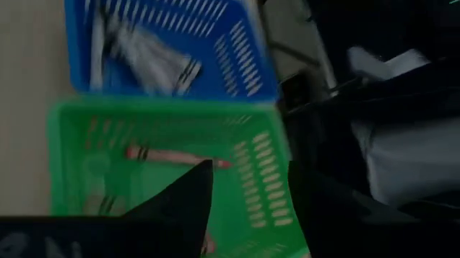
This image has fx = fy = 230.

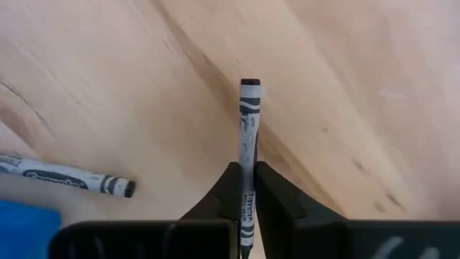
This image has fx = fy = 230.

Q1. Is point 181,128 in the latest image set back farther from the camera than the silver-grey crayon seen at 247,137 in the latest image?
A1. yes

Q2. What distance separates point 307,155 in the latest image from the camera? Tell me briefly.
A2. Estimated at 4.9 inches.

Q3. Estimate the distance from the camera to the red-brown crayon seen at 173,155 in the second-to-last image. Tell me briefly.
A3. About 7.2 inches.

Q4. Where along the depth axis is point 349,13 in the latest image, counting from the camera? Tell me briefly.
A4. 4.4 inches.

